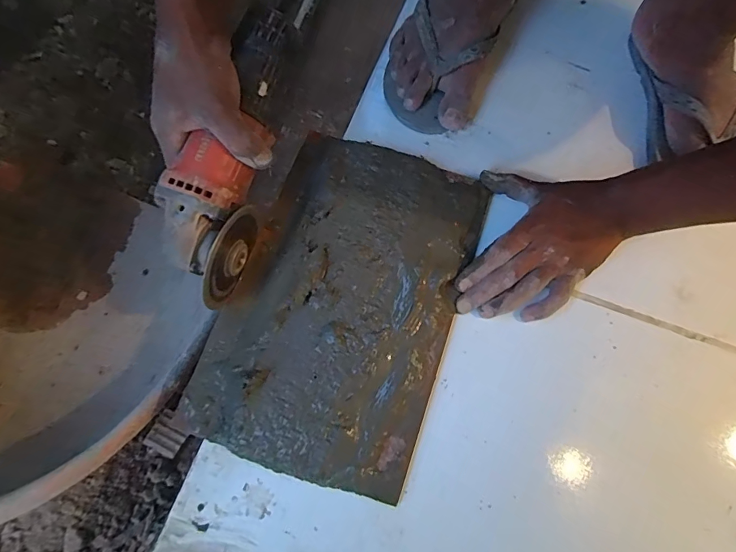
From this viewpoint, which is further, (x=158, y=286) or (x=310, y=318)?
(x=158, y=286)

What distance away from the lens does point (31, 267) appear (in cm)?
61.2

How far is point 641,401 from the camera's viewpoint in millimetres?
391

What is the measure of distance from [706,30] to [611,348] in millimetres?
314

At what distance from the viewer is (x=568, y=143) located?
0.453 meters

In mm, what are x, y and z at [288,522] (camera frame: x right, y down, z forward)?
(-67, 211, 377)

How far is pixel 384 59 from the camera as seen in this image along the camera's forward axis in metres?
0.492

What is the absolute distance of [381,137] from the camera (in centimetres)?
47.2

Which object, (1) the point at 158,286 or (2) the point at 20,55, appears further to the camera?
(2) the point at 20,55

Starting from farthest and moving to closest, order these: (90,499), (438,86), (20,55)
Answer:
(20,55), (90,499), (438,86)

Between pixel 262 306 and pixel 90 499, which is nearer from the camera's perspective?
pixel 262 306

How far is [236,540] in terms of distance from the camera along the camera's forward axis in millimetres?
377

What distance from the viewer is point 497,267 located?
1.299 ft

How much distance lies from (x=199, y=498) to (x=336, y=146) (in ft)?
1.152

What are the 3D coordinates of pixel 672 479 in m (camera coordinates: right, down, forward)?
(0.283, 0.189, 0.375)

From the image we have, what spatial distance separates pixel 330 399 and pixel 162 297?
31.3cm

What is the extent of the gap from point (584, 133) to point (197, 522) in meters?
0.536

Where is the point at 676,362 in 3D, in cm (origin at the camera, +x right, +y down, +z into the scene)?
(30.8, 8.7, 40.2)

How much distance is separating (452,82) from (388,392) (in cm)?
32.5

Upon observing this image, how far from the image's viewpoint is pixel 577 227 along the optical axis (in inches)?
14.89

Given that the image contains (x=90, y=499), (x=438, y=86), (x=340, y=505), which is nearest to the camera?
(x=340, y=505)

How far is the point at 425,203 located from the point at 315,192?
0.110m

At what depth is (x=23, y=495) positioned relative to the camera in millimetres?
392
